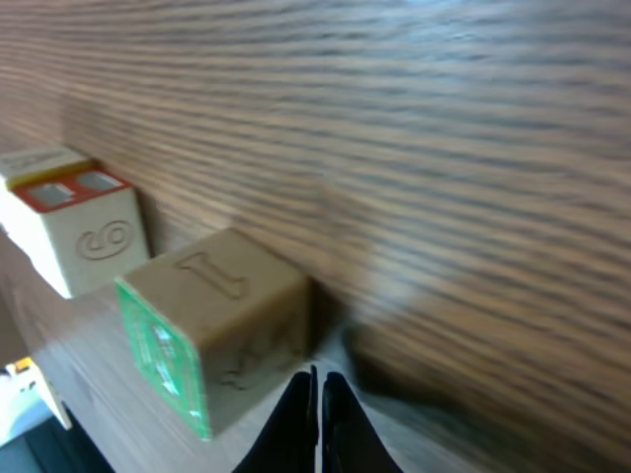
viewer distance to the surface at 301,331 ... 3.8 inches
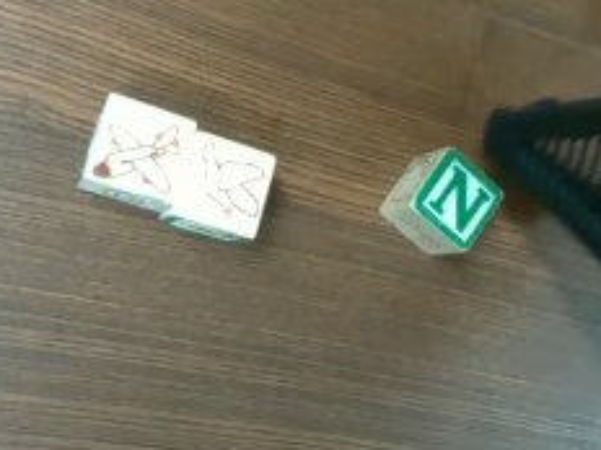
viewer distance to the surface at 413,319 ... 13.2 inches
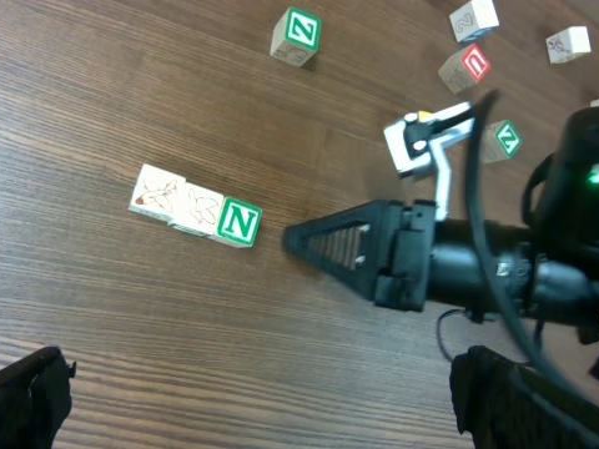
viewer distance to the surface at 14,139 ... 10.0 inches
